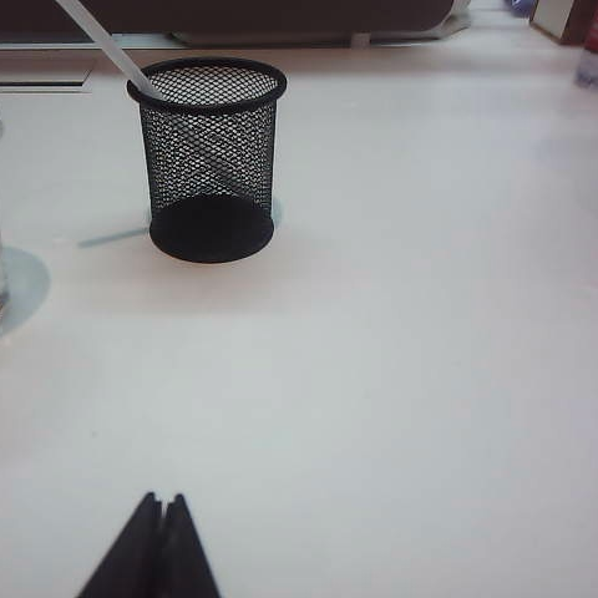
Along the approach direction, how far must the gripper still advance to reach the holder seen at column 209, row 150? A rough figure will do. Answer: ~10 in.
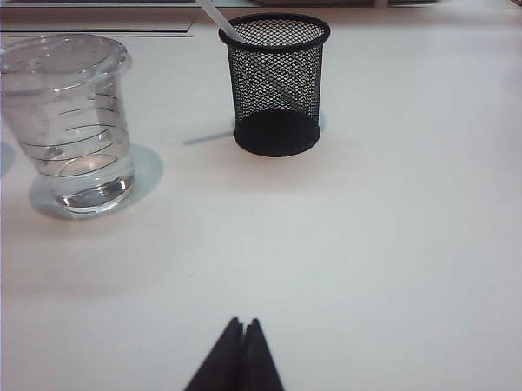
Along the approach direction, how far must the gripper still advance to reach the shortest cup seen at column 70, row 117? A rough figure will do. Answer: ~6 in.
